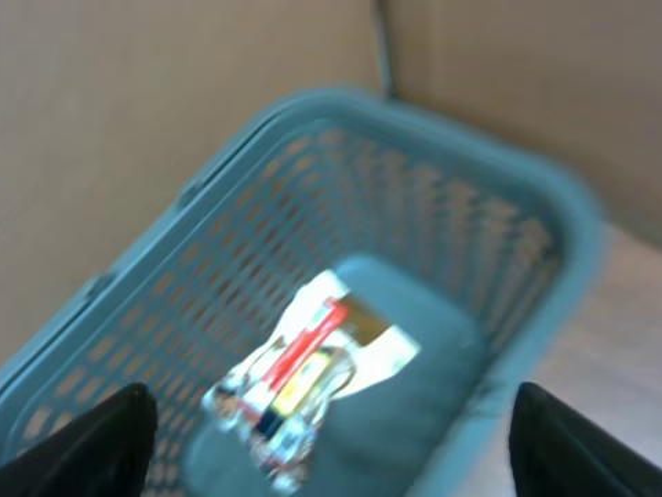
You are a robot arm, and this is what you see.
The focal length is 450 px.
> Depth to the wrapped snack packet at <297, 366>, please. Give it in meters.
0.503 meters
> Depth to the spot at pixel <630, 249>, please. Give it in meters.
0.565 meters
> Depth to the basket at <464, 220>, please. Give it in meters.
0.407 meters
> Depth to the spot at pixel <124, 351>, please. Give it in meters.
0.399 meters
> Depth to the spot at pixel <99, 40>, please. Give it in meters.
0.391 meters
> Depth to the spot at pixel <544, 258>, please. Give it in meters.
0.339 meters
